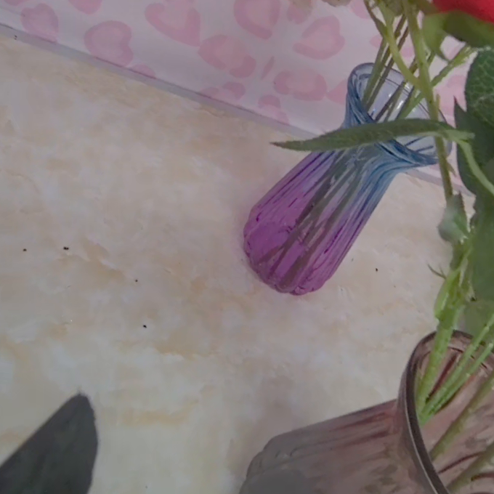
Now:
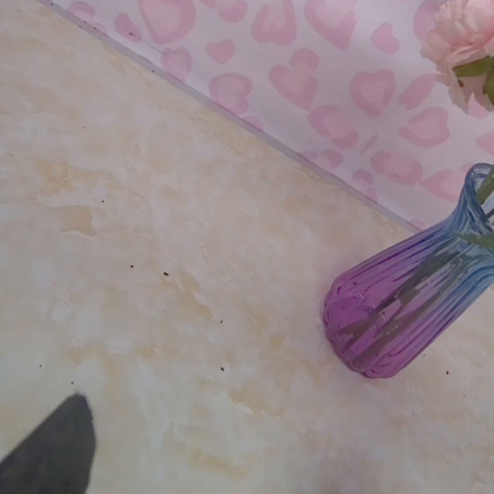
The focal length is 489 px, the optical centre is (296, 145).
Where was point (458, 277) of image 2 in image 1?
[360, 179]
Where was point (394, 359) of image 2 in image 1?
[319, 271]
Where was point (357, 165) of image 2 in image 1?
[261, 91]
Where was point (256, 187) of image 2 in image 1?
[155, 137]
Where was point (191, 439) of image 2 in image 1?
[121, 402]
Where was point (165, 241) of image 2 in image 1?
[59, 215]
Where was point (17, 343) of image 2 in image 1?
out of view
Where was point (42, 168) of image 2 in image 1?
out of view
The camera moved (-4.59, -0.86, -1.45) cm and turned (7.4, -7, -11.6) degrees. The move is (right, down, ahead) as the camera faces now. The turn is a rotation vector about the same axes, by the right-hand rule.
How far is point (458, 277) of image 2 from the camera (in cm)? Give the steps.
Match in image 1: (360, 179)
Lens distortion: small, but non-square pixels can throw off triangulation
Estimated depth: about 42.0 cm
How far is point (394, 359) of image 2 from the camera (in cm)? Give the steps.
Match in image 1: (319, 271)
Lens distortion: small, but non-square pixels can throw off triangulation
Estimated depth: about 47.3 cm
